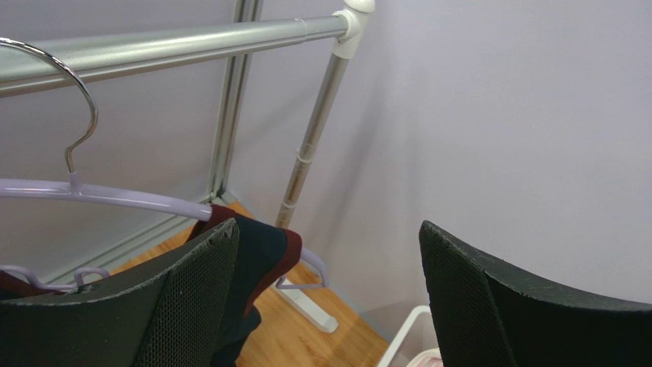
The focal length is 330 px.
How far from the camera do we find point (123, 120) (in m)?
0.523

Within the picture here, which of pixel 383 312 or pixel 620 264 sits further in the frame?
pixel 383 312

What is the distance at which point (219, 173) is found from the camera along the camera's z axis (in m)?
0.804

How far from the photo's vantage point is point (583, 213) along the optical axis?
0.408 metres

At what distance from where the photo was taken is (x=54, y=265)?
22.82 inches

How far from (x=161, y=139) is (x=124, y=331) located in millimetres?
626

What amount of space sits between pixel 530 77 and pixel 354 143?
0.892ft

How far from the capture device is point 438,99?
0.457 meters

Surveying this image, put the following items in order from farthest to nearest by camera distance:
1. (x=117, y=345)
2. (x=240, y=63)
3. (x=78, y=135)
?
(x=240, y=63) > (x=78, y=135) > (x=117, y=345)

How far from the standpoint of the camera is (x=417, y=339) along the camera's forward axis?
635 millimetres

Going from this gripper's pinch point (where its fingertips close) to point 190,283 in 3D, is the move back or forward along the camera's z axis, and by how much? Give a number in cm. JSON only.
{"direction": "back", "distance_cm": 5.2}

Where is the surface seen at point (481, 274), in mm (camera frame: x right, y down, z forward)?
(40, 24, 89)

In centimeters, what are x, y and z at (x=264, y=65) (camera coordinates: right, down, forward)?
(-12.2, -22.4, 61.1)

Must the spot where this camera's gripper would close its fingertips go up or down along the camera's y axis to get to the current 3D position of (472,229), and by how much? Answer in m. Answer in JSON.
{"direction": "down", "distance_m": 0.046}

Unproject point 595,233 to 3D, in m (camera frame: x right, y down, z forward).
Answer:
(0.332, 0.058, 0.410)

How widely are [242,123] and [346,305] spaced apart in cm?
46.0

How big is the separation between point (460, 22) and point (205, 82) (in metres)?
0.440

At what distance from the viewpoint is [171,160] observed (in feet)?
2.213

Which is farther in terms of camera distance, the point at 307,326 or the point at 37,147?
the point at 307,326

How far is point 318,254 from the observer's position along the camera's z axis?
741mm

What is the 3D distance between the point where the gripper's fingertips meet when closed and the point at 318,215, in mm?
543

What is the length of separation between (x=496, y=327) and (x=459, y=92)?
0.414 metres

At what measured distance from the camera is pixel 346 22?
0.317m

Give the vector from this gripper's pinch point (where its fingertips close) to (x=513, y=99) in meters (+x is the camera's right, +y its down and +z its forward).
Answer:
(0.227, -0.126, 0.256)

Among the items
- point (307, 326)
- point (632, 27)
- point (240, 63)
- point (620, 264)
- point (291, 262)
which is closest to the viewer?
point (291, 262)

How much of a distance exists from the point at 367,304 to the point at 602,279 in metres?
0.418

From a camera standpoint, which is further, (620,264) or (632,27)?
(620,264)
